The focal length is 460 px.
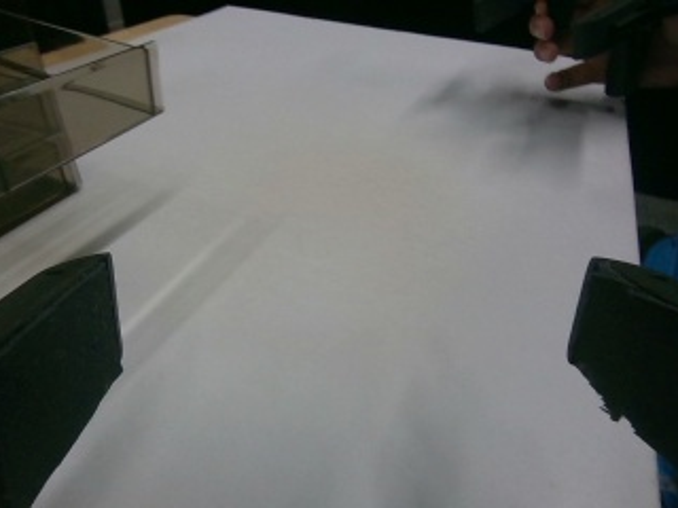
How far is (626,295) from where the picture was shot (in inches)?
3.12

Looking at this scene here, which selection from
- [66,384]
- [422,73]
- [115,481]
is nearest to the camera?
[66,384]

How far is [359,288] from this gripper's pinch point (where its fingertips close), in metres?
0.106

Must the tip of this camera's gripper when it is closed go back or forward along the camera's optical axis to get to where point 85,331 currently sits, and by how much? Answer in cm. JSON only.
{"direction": "back", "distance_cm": 4.0}

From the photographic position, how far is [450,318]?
0.693ft

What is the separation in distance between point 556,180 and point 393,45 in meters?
0.285

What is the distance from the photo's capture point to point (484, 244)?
0.836 feet

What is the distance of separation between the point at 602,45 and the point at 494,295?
0.182 m

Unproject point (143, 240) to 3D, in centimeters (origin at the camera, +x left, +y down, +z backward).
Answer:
(10.2, -0.7, -23.1)

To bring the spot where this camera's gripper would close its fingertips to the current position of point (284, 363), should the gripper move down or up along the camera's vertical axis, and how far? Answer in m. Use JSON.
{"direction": "down", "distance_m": 0.036}

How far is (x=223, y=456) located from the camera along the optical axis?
152 millimetres

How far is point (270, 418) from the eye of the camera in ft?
0.540

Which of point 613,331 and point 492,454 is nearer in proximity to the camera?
point 613,331

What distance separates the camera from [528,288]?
23.1 cm

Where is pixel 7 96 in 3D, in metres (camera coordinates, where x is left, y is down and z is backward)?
(0.102, -0.048, -0.132)

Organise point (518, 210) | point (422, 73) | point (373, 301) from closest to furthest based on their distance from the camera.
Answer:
1. point (373, 301)
2. point (518, 210)
3. point (422, 73)

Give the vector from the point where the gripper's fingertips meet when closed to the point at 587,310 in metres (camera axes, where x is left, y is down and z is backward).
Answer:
(-0.045, 0.003, 0.027)

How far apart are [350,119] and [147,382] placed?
0.260 metres

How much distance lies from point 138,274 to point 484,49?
46.2 centimetres

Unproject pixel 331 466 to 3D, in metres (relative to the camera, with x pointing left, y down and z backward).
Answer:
(0.003, 0.071, -0.154)

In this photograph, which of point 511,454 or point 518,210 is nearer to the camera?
point 511,454

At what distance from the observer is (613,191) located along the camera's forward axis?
0.309m

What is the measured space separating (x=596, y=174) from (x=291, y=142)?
20.8 centimetres

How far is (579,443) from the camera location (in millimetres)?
172

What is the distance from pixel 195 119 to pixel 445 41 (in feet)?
1.096

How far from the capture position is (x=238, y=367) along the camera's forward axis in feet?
0.587

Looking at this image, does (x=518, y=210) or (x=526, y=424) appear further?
(x=518, y=210)
